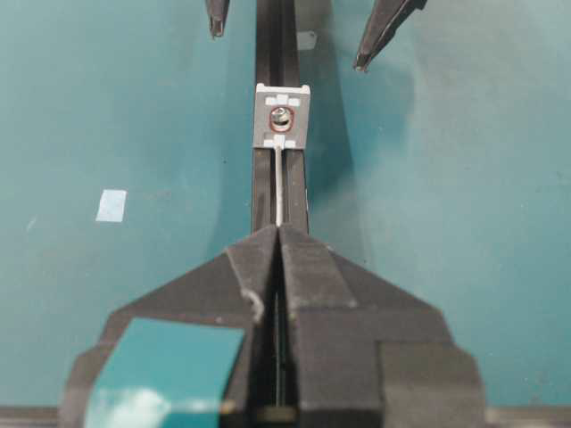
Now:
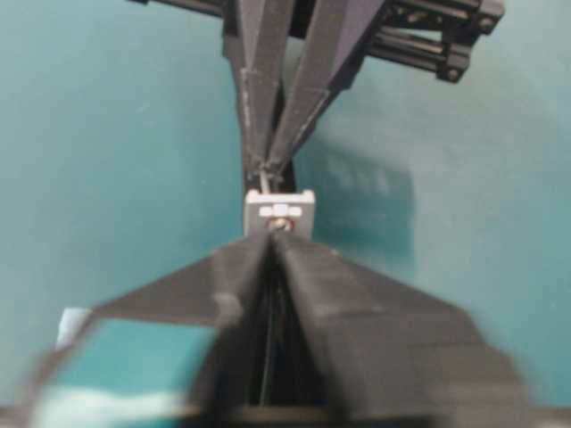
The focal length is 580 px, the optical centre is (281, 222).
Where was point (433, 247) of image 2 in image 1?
[421, 155]
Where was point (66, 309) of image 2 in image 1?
[104, 190]
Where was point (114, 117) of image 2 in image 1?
[145, 36]
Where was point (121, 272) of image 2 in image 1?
[150, 164]
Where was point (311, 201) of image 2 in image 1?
[308, 92]
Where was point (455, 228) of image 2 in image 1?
[443, 141]
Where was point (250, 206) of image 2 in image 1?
[257, 95]
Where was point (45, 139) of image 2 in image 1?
[85, 53]
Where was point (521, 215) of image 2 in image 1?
[504, 132]
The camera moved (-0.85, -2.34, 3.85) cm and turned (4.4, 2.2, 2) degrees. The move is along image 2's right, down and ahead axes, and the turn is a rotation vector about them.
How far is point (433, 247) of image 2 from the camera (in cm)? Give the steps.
In image 1: (421, 155)
Lens distortion: small
With the camera's turn undone = (421, 155) rotated by (-4.4, -2.2, -2) degrees = (395, 196)
Shift in y = 196 − 247 = -51 px
Pixels from centre = 196 − 222 = -26 px
Depth = (focal length × move down − pixels from centre × move ahead) ÷ shift = (580 × (-2.34) − (-26) × 3.85) ÷ (-51) = (-1357.2 − (-100.1)) ÷ (-51) = -1257.1 ÷ (-51) = 24.6 cm
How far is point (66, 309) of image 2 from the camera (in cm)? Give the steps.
In image 1: (104, 190)
Lens distortion: small
With the camera's turn undone = (104, 190) rotated by (-4.4, -2.2, -2) degrees = (79, 241)
Shift in y = 241 − 309 = -68 px
Pixels from centre = 241 − 222 = 19 px
Depth = (focal length × move down − pixels from centre × move ahead) ÷ shift = (580 × (-2.34) − 19 × 3.85) ÷ (-68) = (-1357.2 − 73.15) ÷ (-68) = -1430.35 ÷ (-68) = 21.0 cm
